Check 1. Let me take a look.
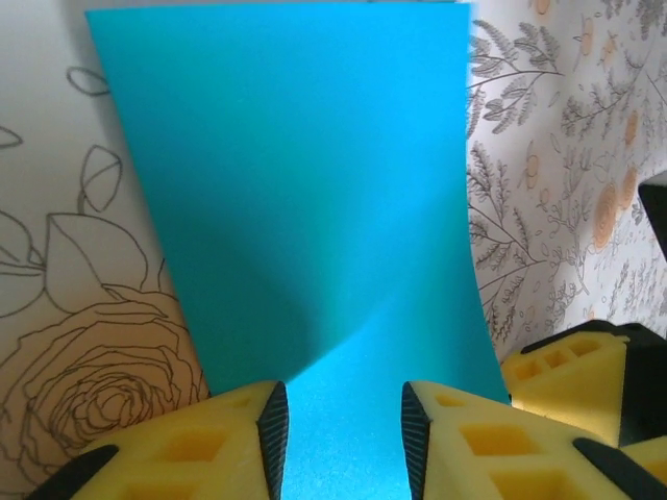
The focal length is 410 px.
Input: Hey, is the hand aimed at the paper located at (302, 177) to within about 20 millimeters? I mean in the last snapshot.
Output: no
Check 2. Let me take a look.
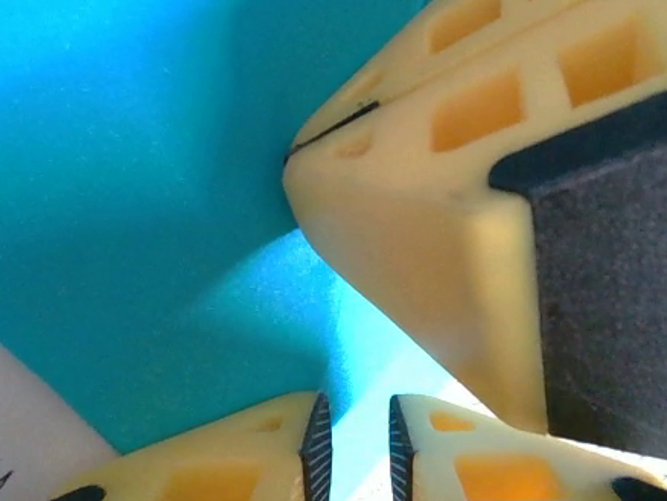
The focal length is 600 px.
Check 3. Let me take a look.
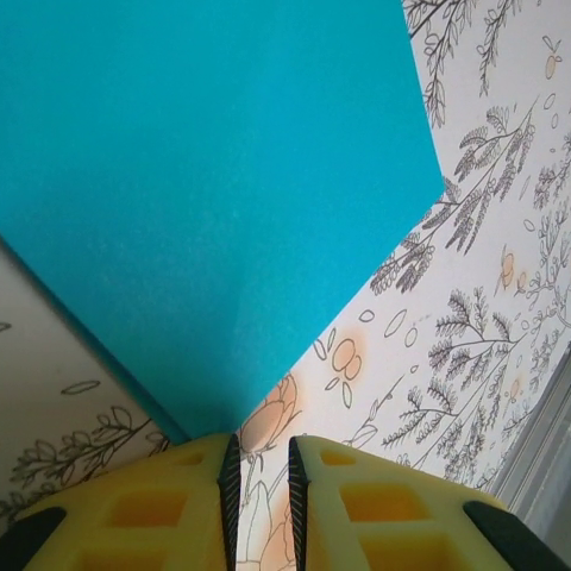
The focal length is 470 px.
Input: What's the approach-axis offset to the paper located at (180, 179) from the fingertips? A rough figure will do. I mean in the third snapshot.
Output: Roughly 5 millimeters.
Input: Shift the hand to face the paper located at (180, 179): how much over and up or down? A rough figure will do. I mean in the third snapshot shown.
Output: I'd say 14 millimeters left and 55 millimeters up.
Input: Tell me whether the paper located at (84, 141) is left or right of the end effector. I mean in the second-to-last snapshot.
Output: Confirmed: left.
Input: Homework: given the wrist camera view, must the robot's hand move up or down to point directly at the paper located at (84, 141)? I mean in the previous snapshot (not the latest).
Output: Looks like up.
